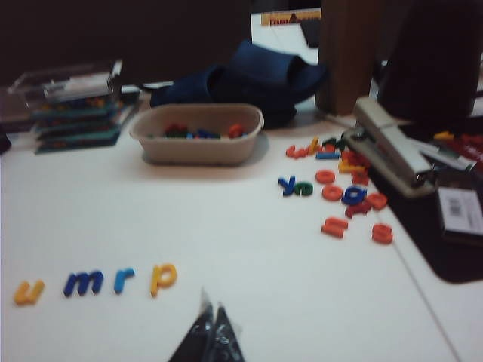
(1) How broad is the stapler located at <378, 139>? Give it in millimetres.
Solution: 52 millimetres
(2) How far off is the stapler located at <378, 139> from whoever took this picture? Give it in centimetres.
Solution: 43.7 centimetres
